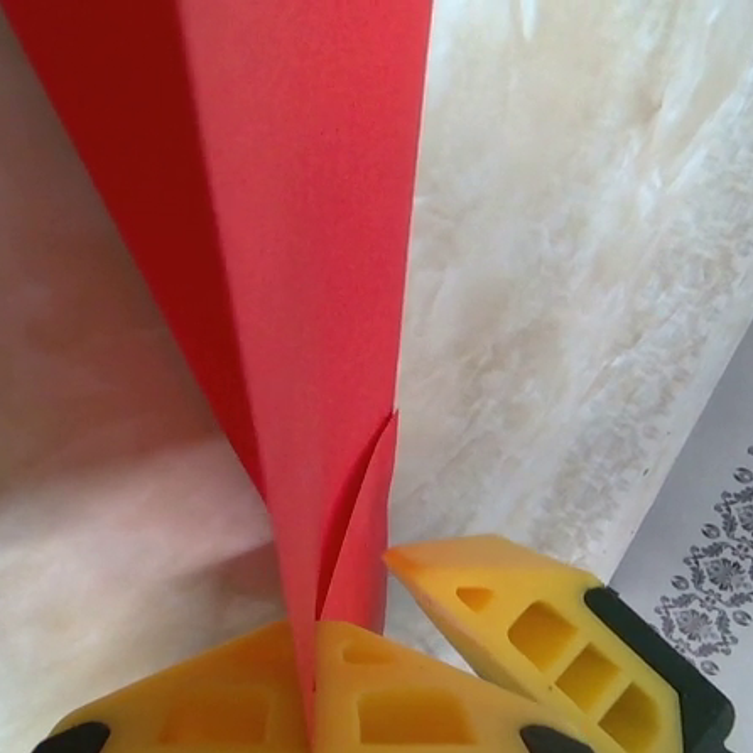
To aim the arm at the red paper at <243, 130>, jog it 1 cm to the left and 7 cm up.
The forward distance from the fingertips along the gripper's axis to the red paper at <243, 130> is 1 cm.
